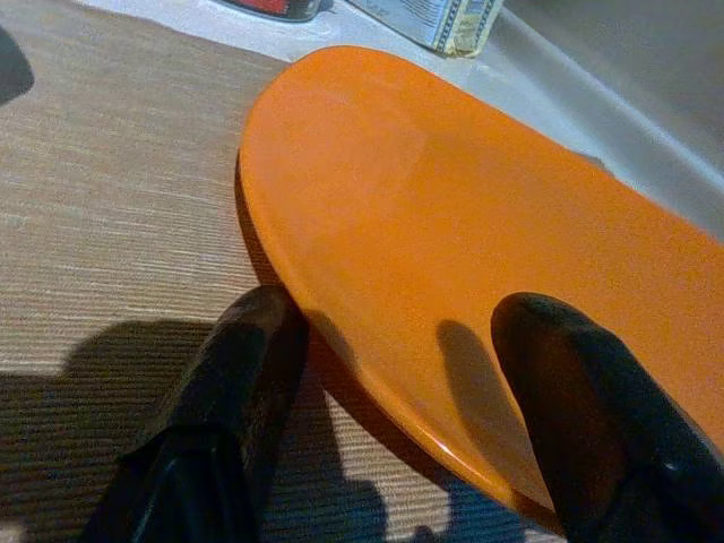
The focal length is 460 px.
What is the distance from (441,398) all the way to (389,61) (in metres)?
0.186

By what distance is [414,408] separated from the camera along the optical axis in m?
0.092

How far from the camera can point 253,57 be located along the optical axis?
0.212 meters

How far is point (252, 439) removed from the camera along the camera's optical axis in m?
0.067

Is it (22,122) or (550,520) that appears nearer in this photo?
(550,520)

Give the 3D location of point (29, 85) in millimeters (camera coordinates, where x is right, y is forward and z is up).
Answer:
(-103, 137, 56)

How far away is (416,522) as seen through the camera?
0.092m

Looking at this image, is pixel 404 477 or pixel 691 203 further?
pixel 691 203

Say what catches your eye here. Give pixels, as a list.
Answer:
- plate [453,215]

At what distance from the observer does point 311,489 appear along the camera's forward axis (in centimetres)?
8.8

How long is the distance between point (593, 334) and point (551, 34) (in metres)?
0.405

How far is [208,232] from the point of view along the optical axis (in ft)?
0.394

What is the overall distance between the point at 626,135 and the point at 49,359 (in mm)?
351

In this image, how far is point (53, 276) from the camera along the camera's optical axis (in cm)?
9.6

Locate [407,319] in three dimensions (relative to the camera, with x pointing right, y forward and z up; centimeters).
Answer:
(1.1, 11.9, -1.3)

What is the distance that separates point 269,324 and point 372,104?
0.152 metres

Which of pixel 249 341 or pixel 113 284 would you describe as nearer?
pixel 249 341

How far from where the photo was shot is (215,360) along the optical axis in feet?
0.236
